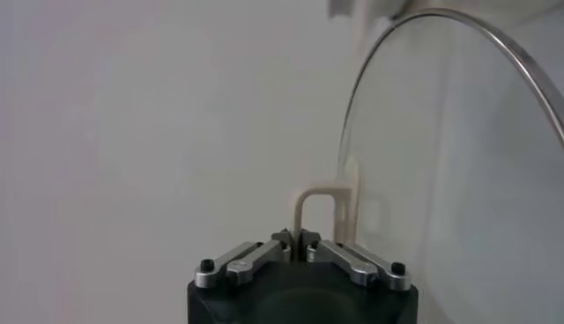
Q: i need the depth for point (79, 81)
Measure in cm. Answer in a sentence.
A: I'd estimate 53.9 centimetres.
Q: How far off is point (320, 64) from point (283, 121) in cm? Tell me briefly.
A: 12.4 centimetres or so.
Q: the depth at point (64, 270) in cm? Answer in a sentence.
A: The depth is 57.2 centimetres.
